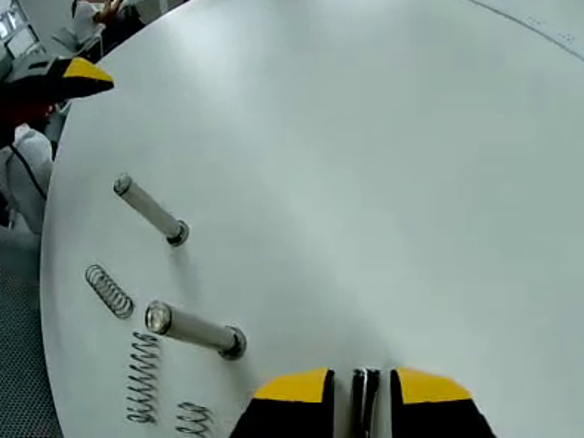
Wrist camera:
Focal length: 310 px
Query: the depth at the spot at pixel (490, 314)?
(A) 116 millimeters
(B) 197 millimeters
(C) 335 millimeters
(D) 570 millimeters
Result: (A) 116 millimeters
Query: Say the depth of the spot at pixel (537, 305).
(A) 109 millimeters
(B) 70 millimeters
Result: (A) 109 millimeters
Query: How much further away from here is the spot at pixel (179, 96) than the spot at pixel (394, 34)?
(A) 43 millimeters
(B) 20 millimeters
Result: (A) 43 millimeters
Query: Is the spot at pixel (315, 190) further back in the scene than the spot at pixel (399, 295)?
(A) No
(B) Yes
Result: (B) Yes
